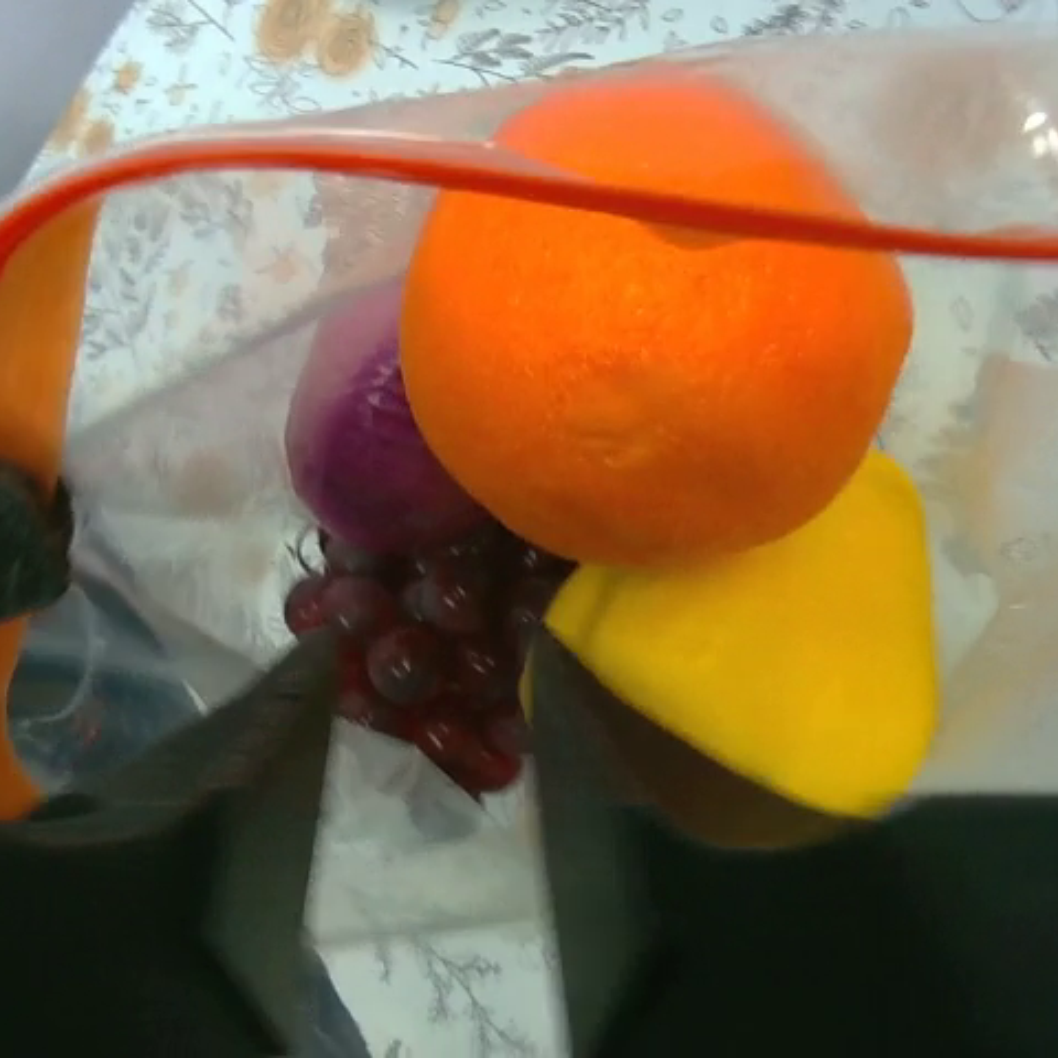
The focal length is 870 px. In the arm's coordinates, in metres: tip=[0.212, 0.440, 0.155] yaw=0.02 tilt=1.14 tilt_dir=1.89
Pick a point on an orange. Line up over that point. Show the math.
Orange: at (649, 395)
Where the gripper would land: (429, 650)
Gap right in the picture ~ 0.046 m
Gap up in the picture ~ 0.032 m
Picture right, in the arm's axes = (cos(yaw), sin(yaw)) = (cos(0.02), sin(0.02)) = (1.000, 0.020)
Picture up, in the arm's axes = (-sin(yaw), cos(yaw)) = (-0.020, 1.000)
Move = gap right * picture right + gap up * picture up = 0.046 * (1.000, 0.020) + 0.032 * (-0.020, 1.000) = (0.045, 0.033) m
Goal = tip + move = (0.212, 0.440) + (0.045, 0.033) = (0.257, 0.473) m
Length of the move = sqrt(0.045**2 + 0.033**2) = 0.056 m
Lined up before moving (within 0.02 m)? 0.056 >= 0.02, so no
